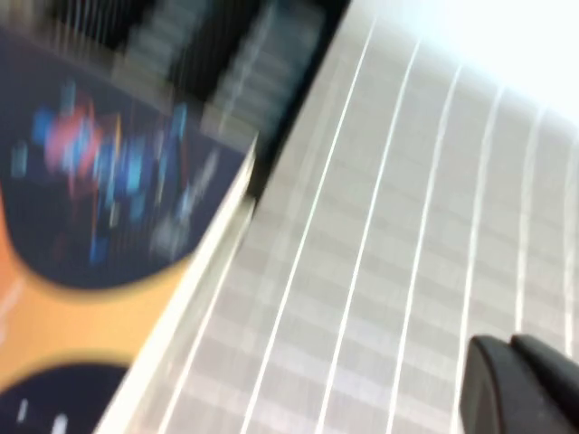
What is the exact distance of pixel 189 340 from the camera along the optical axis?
36.8 centimetres

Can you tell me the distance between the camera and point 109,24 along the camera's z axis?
16.98 inches

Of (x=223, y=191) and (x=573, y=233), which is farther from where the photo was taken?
(x=573, y=233)

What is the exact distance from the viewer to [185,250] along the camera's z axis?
25.0 centimetres

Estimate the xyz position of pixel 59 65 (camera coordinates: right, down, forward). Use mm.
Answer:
(-112, -80, 271)

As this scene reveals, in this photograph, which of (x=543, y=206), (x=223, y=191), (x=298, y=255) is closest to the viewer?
(x=223, y=191)

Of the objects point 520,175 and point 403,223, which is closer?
point 403,223

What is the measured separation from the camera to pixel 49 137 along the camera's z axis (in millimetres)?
253

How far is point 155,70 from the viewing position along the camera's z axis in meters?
0.459

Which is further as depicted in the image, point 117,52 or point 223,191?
point 117,52

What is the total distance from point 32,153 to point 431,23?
16.60 inches

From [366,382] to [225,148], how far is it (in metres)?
0.209

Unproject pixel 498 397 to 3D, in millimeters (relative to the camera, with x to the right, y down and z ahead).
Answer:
(34, 27, 90)

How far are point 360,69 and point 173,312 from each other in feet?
1.193

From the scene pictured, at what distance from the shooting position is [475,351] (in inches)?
4.36

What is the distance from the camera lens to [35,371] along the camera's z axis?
0.209 m

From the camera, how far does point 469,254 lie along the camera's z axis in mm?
478

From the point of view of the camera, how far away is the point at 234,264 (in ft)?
1.329

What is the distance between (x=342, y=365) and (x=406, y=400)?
5.3 centimetres

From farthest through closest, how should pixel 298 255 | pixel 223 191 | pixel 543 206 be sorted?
pixel 543 206 → pixel 298 255 → pixel 223 191

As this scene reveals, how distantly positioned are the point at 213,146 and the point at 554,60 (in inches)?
16.11

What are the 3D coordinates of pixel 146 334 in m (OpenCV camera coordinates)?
(-0.059, 0.043, 0.228)

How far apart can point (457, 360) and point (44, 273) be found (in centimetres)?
31.4
